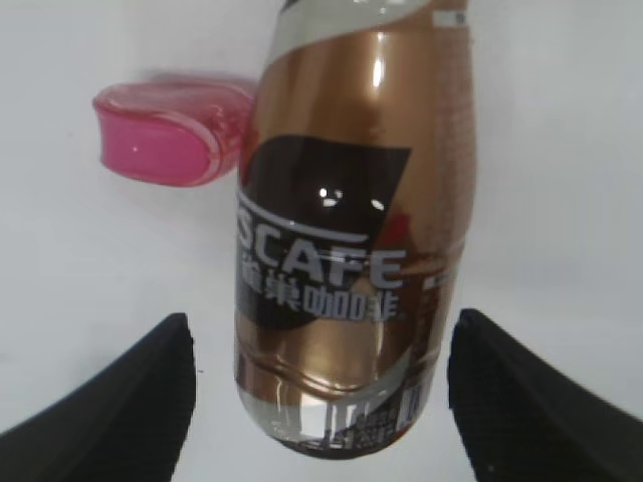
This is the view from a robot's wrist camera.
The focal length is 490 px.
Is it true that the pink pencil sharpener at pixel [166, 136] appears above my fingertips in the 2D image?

yes

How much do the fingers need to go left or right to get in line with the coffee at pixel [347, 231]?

right by 6mm

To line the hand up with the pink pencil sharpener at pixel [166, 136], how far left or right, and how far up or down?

left by 35mm, up by 44mm

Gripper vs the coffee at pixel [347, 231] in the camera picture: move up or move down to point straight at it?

up

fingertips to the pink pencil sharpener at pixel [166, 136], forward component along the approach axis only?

around 16mm

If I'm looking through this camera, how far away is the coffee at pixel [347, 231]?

around 98mm

